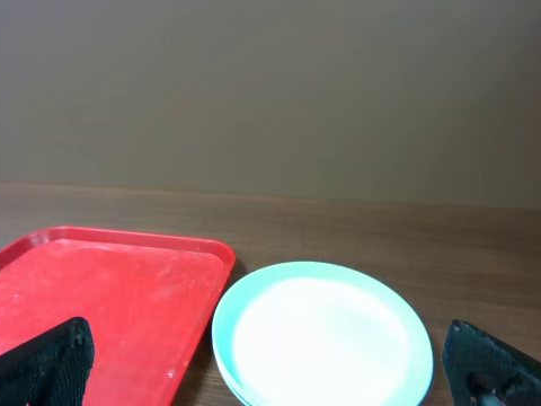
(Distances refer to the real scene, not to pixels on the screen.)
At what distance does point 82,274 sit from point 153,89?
32.0cm

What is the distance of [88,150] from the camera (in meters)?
0.663

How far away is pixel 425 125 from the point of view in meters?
0.555

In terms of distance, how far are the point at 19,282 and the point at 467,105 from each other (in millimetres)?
632

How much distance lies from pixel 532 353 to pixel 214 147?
0.498 m

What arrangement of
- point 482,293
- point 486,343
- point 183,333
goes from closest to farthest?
point 486,343 → point 183,333 → point 482,293

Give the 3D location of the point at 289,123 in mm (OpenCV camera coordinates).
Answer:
(30, -127, 585)

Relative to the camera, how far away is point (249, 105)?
582 mm

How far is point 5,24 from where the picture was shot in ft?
1.916

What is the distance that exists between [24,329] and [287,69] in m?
0.462

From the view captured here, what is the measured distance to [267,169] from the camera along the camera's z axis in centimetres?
62.3

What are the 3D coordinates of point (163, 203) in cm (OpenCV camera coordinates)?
(-17.8, 0.1, 60.9)

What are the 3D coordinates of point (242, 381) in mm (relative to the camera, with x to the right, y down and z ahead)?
(-21, 139, 284)

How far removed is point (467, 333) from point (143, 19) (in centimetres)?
60.5

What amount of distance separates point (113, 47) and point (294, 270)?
459 mm

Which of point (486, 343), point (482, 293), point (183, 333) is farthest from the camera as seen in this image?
point (482, 293)

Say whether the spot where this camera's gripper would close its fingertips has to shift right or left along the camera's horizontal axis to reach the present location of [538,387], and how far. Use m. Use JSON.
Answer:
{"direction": "right", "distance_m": 0.048}

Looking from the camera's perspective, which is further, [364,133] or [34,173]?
[34,173]

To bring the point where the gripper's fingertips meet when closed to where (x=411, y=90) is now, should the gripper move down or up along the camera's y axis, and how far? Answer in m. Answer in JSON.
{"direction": "up", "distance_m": 0.200}

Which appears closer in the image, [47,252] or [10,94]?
[47,252]

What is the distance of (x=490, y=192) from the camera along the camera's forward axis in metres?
0.581

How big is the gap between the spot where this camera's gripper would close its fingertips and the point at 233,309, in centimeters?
25.6

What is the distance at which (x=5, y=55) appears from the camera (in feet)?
1.994

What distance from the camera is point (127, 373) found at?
0.299 m

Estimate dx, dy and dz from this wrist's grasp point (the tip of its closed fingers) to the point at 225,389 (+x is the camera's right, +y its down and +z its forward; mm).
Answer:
(-34, 113, 193)

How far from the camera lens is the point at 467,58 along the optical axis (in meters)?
0.508

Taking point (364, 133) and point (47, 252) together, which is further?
point (364, 133)
